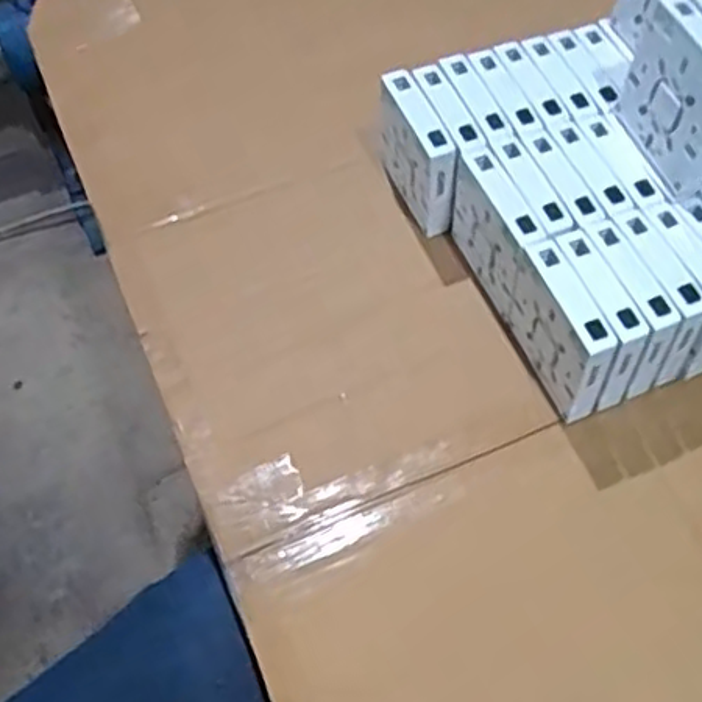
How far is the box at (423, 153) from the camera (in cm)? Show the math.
Opposite edges: (393, 70), (431, 237)
Physical size ≈ 12.4 cm
Size in pixels = √((431 - 393)² + (237 - 70)²) = 171 px
Focal length ≈ 890 px
Distance = focal length · physical size / size in pixels = 890 · 12.4 / 171 = 64.5 cm
